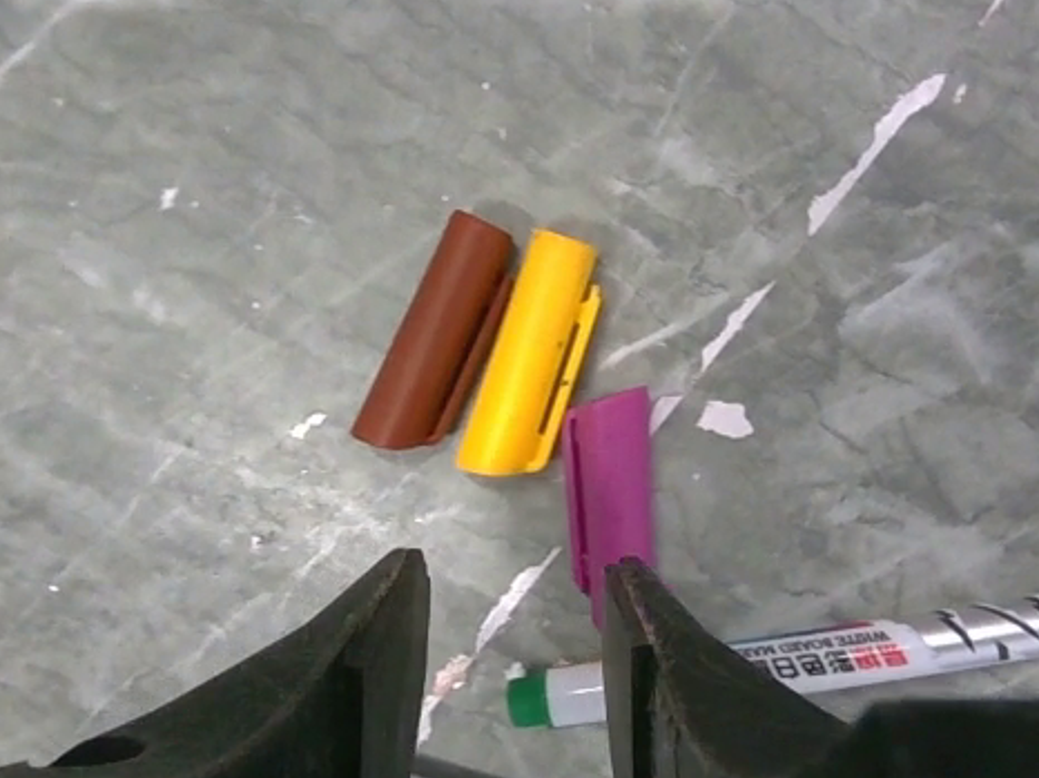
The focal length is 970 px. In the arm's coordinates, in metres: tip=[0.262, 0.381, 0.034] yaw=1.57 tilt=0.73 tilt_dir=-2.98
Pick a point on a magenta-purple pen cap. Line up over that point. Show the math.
Magenta-purple pen cap: pixel (603, 426)
Where the gripper would land: (540, 538)
Error right in the image ~ 0.012 m
Error up in the image ~ 0.021 m
Image right, in the arm's axes = (cos(yaw), sin(yaw)) = (cos(1.57), sin(1.57)) = (0.001, 1.000)
Image up, in the arm's axes = (-sin(yaw), cos(yaw)) = (-1.000, 0.001)
Move = error right * image right + error up * image up = 0.012 * (0.001, 1.000) + 0.021 * (-1.000, 0.001) = (-0.021, 0.012) m
Target = tip + move = (0.262, 0.381) + (-0.021, 0.012) = (0.241, 0.393) m
Length of the move = sqrt((-0.021)**2 + 0.012**2) = 0.024 m
Lined up before the move (within 0.02 m)? 0.024 >= 0.02, so no
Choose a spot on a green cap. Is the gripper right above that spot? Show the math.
Green cap: pixel (525, 692)
Where the gripper would land: (540, 538)
Error right in the image ~ -0.002 m
Error up in the image ~ -0.027 m
Image right, in the arm's axes = (cos(yaw), sin(yaw)) = (cos(1.57), sin(1.57)) = (0.001, 1.000)
Image up, in the arm's axes = (-sin(yaw), cos(yaw)) = (-1.000, 0.001)
Move = error right * image right + error up * image up = -0.002 * (0.001, 1.000) + (-0.027) * (-1.000, 0.001) = (0.027, -0.002) m
Target = tip + move = (0.262, 0.381) + (0.027, -0.002) = (0.289, 0.379) m
Length of the move = sqrt(0.027**2 + (-0.002)**2) = 0.027 m
Lined up (within 0.02 m)? 0.027 >= 0.02, so no
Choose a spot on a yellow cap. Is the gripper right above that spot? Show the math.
Yellow cap: pixel (551, 313)
Where the gripper would land: (540, 538)
Error right in the image ~ 0.004 m
Error up in the image ~ 0.040 m
Image right, in the arm's axes = (cos(yaw), sin(yaw)) = (cos(1.57), sin(1.57)) = (0.001, 1.000)
Image up, in the arm's axes = (-sin(yaw), cos(yaw)) = (-1.000, 0.001)
Move = error right * image right + error up * image up = 0.004 * (0.001, 1.000) + 0.040 * (-1.000, 0.001) = (-0.040, 0.004) m
Target = tip + move = (0.262, 0.381) + (-0.040, 0.004) = (0.222, 0.385) m
Length of the move = sqrt((-0.040)**2 + 0.004**2) = 0.040 m
Lined up (within 0.02 m)? 0.040 >= 0.02, so no
